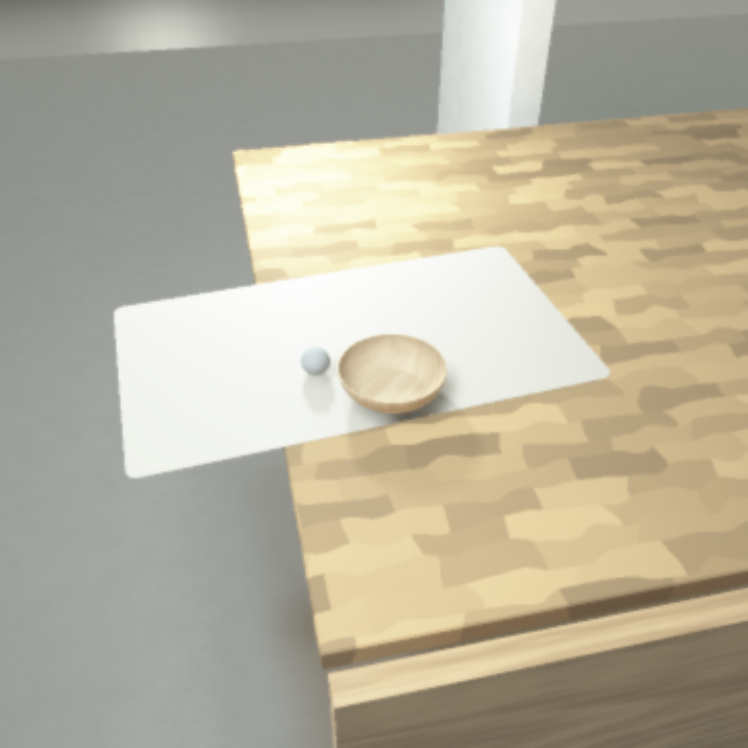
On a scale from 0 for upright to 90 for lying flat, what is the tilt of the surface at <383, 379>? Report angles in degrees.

88

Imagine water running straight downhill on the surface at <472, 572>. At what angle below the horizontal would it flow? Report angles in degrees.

0

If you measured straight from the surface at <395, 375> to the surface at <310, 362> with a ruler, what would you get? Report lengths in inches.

4.6

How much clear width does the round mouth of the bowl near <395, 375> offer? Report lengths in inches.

5.4

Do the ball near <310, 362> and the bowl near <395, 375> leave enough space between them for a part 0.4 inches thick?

yes

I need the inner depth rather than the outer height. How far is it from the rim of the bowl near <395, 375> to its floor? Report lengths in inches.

1.5

